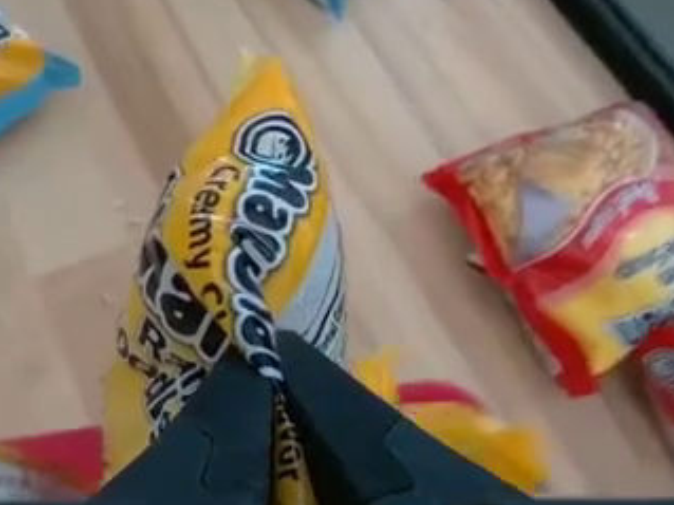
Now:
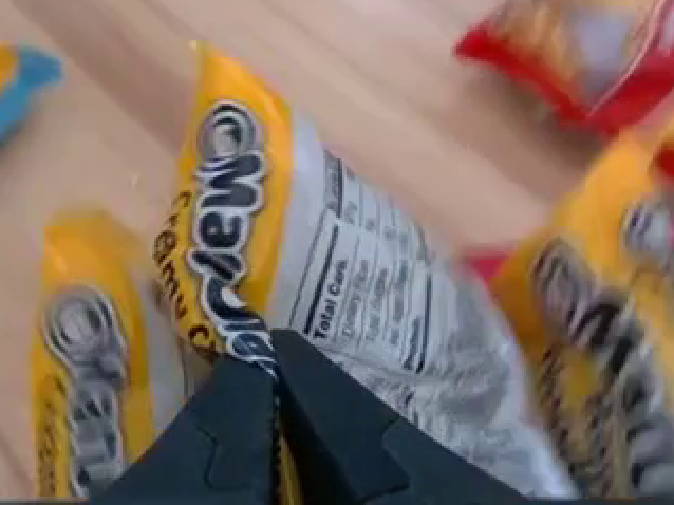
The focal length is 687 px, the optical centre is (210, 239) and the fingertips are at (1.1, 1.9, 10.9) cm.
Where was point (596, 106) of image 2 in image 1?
[519, 268]
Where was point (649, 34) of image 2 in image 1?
[580, 225]
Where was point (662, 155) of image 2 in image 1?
[552, 328]
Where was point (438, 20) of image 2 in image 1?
[424, 136]
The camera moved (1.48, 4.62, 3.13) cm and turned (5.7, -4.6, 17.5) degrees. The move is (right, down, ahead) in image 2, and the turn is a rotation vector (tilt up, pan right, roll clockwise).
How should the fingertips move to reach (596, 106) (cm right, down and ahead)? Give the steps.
Match in image 1: (519, 268)
Lens distortion: small
Without the rotation = (519, 268) rotated by (-5.7, 4.6, -17.5) degrees = (593, 231)
Parallax in y = 231 - 106 = 125 px
Pixels from centre = 231 - 239 = -8 px
Depth = (focal length · move down - pixels from centre · move ahead) / parallax = (687 · 4.62 - (-8) · 3.13) / 125 = (3173.94 - (-25.04)) / 125 = 3198.98 / 125 = 25.6 cm
Right of the camera ≈ 14.6 cm
Down from the camera ≈ -5.0 cm
Offset = (right, down, depth) - fingertips = (14.6, -5.0, 25.6) - (1.1, 1.9, 10.9) = (13.5, -6.9, 14.7) cm
Would closing now pinch that exact spot? no
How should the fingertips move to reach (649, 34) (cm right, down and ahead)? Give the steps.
Match in image 1: (580, 225)
Lens distortion: small
Without the rotation = (580, 225) rotated by (-5.7, 4.6, -17.5) degrees = (639, 169)
Parallax in y = 169 - 34 = 135 px
Pixels from centre = 169 - 239 = -70 px
Depth = (focal length · move down - pixels from centre · move ahead) / parallax = (687 · 4.62 - (-70) · 3.13) / 135 = (3173.94 - (-219.1)) / 135 = 3393.04 / 135 = 25.1 cm
Right of the camera ≈ 16.3 cm
Down from the camera ≈ -7.6 cm
Offset = (right, down, depth) - fingertips = (16.3, -7.6, 25.1) - (1.1, 1.9, 10.9) = (15.2, -9.5, 14.2) cm
Would closing now pinch that exact spot? no
